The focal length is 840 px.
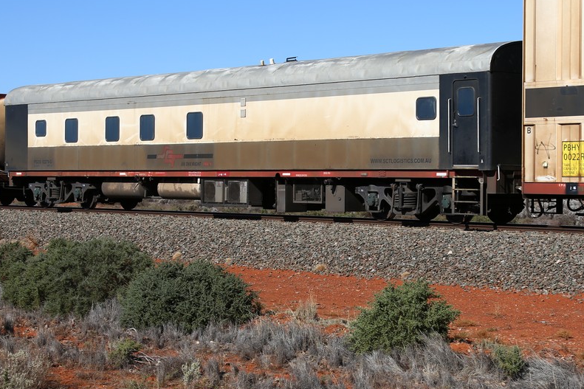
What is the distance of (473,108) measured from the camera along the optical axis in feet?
52.2

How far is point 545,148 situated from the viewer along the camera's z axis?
1413 centimetres

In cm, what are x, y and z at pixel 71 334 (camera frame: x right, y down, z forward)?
(-248, 157, 971)

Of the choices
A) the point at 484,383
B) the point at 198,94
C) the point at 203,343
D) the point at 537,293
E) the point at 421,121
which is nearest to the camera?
the point at 484,383

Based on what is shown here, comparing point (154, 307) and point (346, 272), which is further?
point (346, 272)

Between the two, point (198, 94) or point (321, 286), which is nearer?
point (321, 286)

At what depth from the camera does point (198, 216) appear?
20548 millimetres

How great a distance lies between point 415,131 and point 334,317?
7.15 meters

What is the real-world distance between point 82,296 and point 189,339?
8.16 ft

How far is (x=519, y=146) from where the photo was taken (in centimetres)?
1624

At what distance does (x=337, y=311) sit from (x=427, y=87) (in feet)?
23.3

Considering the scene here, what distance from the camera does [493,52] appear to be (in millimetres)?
15779

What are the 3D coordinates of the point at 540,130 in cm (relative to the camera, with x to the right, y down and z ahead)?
(423, -109, 1415)

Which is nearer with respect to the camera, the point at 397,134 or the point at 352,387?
the point at 352,387

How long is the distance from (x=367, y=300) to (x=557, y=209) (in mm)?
5120

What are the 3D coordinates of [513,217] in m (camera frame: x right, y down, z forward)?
(4.60, 0.48, 17.40)

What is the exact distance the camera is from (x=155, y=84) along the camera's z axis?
21400 millimetres

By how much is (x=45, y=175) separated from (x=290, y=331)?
660 inches

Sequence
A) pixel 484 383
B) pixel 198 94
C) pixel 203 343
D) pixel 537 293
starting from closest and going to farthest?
pixel 484 383 → pixel 203 343 → pixel 537 293 → pixel 198 94

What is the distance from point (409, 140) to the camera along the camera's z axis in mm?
16860

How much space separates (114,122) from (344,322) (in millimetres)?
13840

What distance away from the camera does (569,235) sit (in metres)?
13.2

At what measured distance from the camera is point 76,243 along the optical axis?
12234mm
